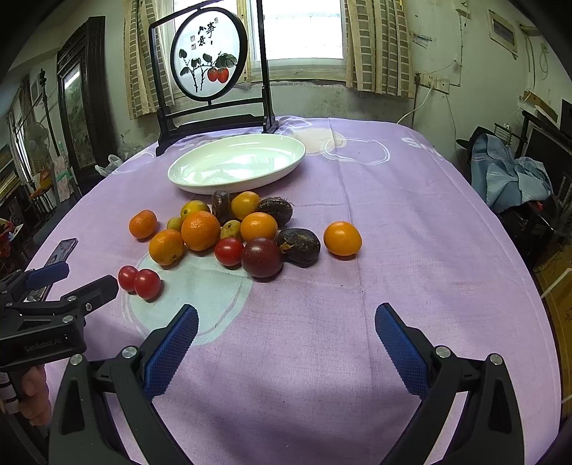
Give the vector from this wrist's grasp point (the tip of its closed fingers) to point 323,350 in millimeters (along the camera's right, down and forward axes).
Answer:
(27, 45, 24)

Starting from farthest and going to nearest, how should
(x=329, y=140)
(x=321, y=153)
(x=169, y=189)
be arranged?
1. (x=329, y=140)
2. (x=321, y=153)
3. (x=169, y=189)

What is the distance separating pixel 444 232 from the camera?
23.4 centimetres

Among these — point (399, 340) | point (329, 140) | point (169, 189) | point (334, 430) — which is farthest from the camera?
point (329, 140)

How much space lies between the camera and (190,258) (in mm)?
234

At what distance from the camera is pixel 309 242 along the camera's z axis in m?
0.209

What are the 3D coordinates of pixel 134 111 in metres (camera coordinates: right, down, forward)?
(-0.907, -0.789, 0.892)

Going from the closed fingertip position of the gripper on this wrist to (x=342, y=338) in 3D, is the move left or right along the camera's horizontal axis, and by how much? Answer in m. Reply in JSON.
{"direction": "right", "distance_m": 0.042}

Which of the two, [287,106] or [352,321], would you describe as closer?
[352,321]

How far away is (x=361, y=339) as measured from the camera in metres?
0.156

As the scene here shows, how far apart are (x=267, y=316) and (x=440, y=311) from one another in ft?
0.523

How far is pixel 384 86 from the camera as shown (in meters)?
0.731

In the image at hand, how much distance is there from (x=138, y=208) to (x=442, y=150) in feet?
4.718

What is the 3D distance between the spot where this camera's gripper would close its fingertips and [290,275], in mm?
81

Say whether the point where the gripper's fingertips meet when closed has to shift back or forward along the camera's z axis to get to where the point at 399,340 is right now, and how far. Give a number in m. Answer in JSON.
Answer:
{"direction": "back", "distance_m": 0.049}

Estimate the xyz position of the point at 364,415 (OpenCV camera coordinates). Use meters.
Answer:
(0.053, 0.118, 0.111)

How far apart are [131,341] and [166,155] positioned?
522mm

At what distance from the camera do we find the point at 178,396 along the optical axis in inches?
4.90

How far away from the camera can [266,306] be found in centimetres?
18.7

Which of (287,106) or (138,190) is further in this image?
(287,106)

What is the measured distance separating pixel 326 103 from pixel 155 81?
2.812ft

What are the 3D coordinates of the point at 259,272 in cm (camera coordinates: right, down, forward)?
(-2.5, 2.5, 19.6)

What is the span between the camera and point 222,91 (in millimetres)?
461

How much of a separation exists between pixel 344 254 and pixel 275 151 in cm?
30.6

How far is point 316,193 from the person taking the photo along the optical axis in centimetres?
31.4

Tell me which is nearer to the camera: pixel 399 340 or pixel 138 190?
pixel 399 340

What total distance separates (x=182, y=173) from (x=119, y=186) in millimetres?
207
